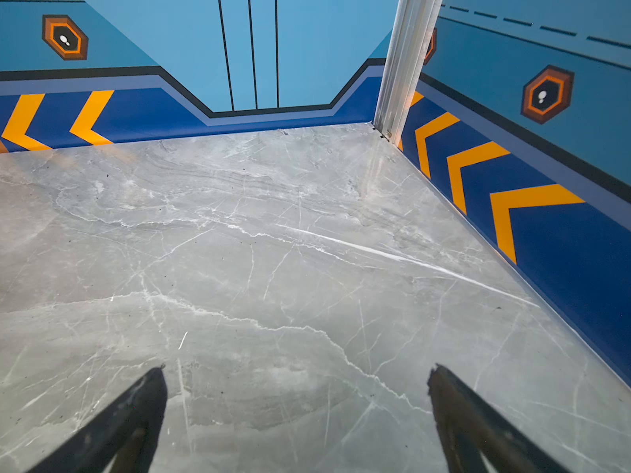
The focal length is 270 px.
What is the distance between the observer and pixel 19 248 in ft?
0.72

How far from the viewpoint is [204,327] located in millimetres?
189

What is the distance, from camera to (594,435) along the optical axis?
16.8 centimetres

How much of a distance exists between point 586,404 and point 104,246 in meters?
0.38

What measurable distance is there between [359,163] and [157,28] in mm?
305

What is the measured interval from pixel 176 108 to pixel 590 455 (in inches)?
20.42

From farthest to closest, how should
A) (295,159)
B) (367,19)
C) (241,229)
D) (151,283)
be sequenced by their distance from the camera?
(367,19) > (295,159) > (241,229) > (151,283)

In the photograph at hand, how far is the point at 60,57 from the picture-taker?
308mm

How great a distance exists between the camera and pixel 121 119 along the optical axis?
371mm

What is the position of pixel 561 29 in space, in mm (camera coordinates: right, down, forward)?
(216, -170, 245)

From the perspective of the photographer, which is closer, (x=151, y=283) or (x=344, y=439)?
(x=344, y=439)

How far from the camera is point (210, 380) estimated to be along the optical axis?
167mm

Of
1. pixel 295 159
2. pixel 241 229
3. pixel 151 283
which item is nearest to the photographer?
pixel 151 283

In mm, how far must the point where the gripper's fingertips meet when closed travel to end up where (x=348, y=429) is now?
87

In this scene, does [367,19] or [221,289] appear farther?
[367,19]

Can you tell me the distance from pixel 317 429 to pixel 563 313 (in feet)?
0.90

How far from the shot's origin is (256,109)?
420 mm

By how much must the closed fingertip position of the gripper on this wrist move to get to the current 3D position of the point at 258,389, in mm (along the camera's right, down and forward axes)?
(-31, 40, 71)

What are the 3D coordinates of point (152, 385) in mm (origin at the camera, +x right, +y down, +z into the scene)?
(-54, 46, 84)

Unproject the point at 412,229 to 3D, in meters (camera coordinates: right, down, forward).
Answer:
(0.098, -0.007, 0.278)

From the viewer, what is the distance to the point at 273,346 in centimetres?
18.5

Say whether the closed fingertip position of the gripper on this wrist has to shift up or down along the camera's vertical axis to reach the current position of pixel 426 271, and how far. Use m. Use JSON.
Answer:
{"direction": "up", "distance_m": 0.021}

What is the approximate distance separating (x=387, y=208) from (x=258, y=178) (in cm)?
15.4

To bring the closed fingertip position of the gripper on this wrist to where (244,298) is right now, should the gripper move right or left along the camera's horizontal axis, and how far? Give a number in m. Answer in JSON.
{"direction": "left", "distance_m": 0.052}

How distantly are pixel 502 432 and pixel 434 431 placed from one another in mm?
114

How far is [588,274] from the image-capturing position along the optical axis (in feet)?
0.84

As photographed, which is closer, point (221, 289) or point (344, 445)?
point (344, 445)
